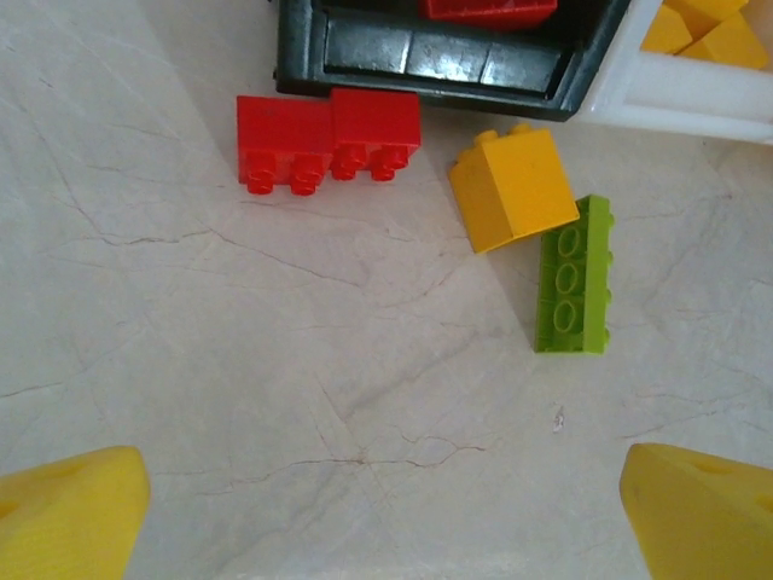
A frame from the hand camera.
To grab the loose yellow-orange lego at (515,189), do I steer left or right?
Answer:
right
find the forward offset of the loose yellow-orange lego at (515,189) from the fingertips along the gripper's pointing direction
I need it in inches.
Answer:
4.3 in ahead.
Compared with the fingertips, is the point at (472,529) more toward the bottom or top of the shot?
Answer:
The point at (472,529) is closer to the bottom edge than the fingertips.
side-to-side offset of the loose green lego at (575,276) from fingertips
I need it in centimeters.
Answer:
Maybe 7.8 cm right.
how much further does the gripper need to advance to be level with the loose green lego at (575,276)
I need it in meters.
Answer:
The loose green lego at (575,276): 0.105 m.
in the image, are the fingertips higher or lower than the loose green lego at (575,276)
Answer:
In the image, the fingertips appear lower than the loose green lego at (575,276).
